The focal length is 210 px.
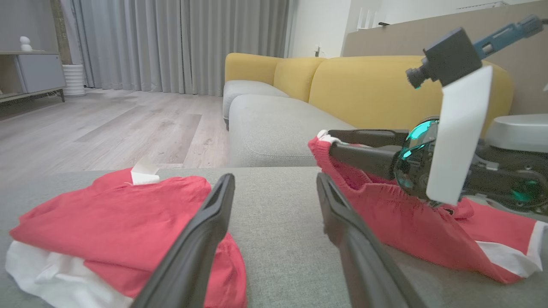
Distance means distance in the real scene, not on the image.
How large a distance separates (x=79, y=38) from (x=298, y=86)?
10.442 feet

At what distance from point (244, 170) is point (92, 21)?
3812mm

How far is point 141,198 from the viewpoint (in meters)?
0.204

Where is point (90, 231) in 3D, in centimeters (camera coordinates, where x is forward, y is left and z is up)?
(16.6, 15.2, -5.6)

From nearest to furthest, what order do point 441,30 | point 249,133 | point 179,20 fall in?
point 249,133, point 441,30, point 179,20

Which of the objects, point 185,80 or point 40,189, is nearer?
point 40,189

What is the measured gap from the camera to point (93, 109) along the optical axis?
195.8 cm

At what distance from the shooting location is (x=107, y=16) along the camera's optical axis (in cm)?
267.8

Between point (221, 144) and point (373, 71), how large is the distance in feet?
3.410

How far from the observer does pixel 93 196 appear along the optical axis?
0.196 m

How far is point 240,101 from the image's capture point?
1279 mm

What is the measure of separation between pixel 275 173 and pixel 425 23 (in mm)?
1214

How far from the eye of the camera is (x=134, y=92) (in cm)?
299.7

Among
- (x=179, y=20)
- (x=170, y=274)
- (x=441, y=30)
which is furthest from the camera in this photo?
(x=179, y=20)

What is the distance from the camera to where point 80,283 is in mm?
154

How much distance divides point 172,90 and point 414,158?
3.716 metres

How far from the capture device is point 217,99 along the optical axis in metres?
3.055

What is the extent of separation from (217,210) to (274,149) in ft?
1.781

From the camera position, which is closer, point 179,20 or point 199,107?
point 199,107

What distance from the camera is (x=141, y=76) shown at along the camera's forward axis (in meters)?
3.071

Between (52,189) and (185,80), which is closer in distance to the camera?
(52,189)

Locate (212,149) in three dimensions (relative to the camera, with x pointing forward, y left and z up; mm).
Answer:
(1407, 418, 99)

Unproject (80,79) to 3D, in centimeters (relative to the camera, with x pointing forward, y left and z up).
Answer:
(233.2, 225.8, 98.7)
